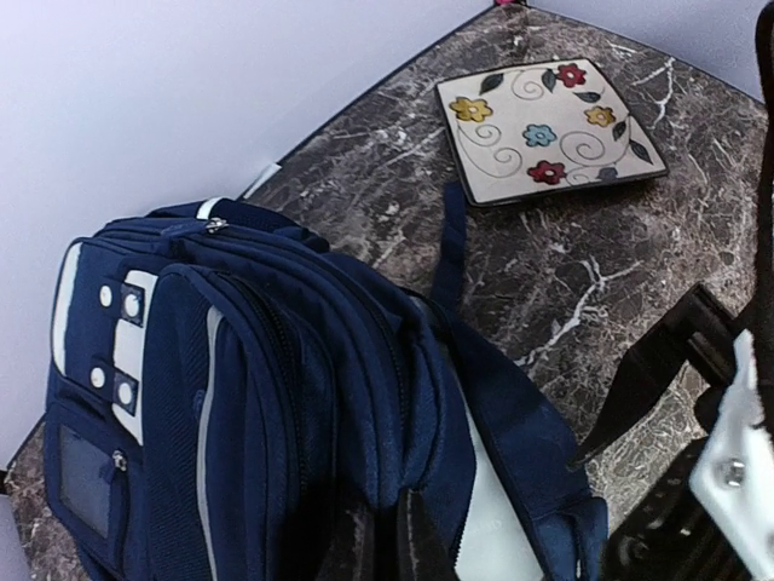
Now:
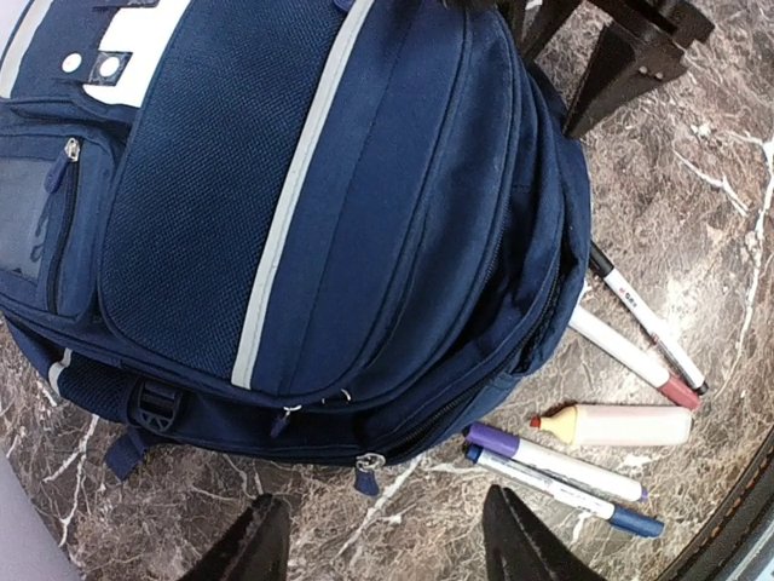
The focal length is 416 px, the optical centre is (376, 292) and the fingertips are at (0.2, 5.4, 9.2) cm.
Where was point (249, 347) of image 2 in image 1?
out of view
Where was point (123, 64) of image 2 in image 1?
[135, 396]
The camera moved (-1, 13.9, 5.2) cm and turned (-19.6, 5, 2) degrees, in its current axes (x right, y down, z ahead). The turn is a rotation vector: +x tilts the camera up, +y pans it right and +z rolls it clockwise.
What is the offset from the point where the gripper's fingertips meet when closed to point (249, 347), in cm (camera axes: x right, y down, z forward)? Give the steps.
Match in image 1: out of view, so can't triangulate
Depth ≈ 17.9 cm
Right of the camera ≈ -5.7 cm
Down from the camera ≈ 2.5 cm
Offset = (right, down, depth) - fingertips = (-5.7, 2.5, 17.9) - (0.2, 5.4, 9.2) = (-5.9, -2.9, 8.7) cm
Would the fingertips close on that exact spot? no
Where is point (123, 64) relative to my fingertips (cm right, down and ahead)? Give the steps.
Match in image 1: (135, 396)
Lens distortion: too large to triangulate
Depth ≈ 18.5 cm
Right of the camera ≈ -14.7 cm
Down from the camera ≈ -13.2 cm
Offset = (right, down, depth) - fingertips = (-14.7, -13.2, 18.5) - (0.2, 5.4, 9.2) = (-14.9, -18.6, 9.3) cm
Would the fingertips close on that exact spot? no
